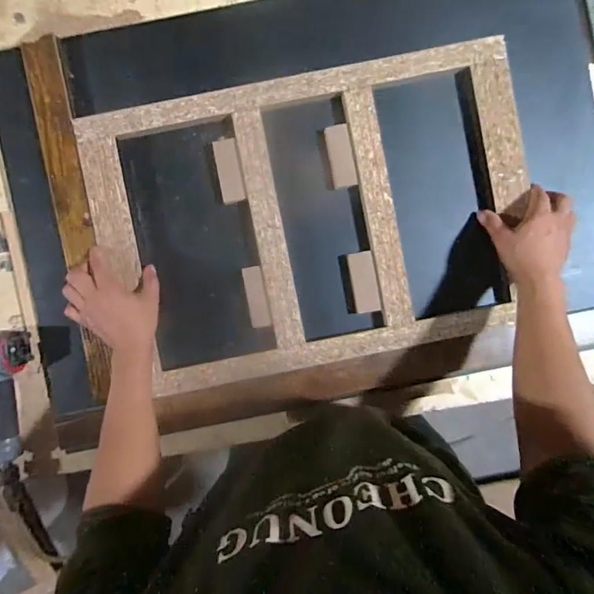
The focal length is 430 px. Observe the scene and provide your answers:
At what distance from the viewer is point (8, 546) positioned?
1.033 meters

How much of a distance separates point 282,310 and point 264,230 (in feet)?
0.351

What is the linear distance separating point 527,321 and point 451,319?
10.7 centimetres

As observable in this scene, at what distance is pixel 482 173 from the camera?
1.885 ft

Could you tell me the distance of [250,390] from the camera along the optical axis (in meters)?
0.567

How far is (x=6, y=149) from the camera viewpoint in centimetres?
57.4

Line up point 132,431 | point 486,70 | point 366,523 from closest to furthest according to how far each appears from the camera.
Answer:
point 366,523, point 132,431, point 486,70

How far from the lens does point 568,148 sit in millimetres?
592

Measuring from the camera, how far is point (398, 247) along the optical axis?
1.844 ft

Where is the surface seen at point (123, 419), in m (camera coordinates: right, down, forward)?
(-0.189, 0.133, 0.466)

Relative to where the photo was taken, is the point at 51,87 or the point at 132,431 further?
the point at 51,87

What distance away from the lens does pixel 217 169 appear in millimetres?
563

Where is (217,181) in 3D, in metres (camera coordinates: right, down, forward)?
(-0.106, -0.154, 0.569)

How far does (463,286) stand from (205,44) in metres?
0.498

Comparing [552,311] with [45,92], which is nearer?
[552,311]

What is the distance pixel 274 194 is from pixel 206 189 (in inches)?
3.64

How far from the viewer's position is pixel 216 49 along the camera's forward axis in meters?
0.609

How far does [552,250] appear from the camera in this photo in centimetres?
50.5

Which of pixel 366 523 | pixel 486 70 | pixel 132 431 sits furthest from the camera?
pixel 486 70

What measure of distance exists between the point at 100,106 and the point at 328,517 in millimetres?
584

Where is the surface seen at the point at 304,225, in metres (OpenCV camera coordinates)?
(0.011, -0.099, 0.590)

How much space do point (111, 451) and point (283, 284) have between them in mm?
273
